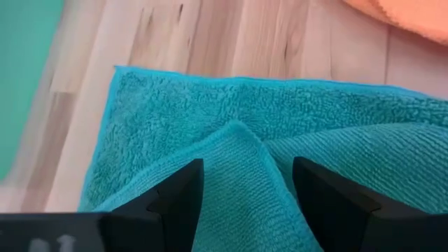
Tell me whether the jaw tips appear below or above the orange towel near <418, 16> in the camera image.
In the camera image, the jaw tips are below the orange towel near <418, 16>.
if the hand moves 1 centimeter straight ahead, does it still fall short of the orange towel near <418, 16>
yes
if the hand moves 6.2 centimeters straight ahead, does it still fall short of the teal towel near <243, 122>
no
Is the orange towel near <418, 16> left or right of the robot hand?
Right, as far as I can tell.
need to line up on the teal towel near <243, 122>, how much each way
Shift 0.0 centimeters to the left and 1.3 centimeters up.
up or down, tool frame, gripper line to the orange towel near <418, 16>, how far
7.0 centimeters up.
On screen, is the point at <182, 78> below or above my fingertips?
The point at <182, 78> appears above the fingertips in the image.
